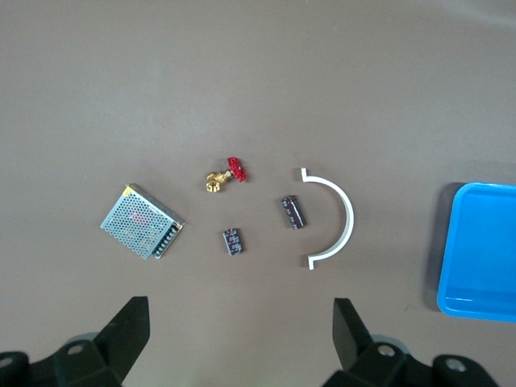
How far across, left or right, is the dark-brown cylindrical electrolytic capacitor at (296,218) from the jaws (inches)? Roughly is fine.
Something like 3 inches to the right.
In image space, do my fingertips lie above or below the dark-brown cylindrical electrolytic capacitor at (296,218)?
The fingertips appear below the dark-brown cylindrical electrolytic capacitor at (296,218) in the photo.
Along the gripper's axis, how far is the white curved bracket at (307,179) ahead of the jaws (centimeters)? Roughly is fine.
43 centimeters more.
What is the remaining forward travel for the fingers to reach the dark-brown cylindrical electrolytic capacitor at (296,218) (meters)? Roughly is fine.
0.43 meters along the approach axis.
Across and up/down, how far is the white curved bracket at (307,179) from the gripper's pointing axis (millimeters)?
Go 98 millimeters to the right and 58 millimeters up.
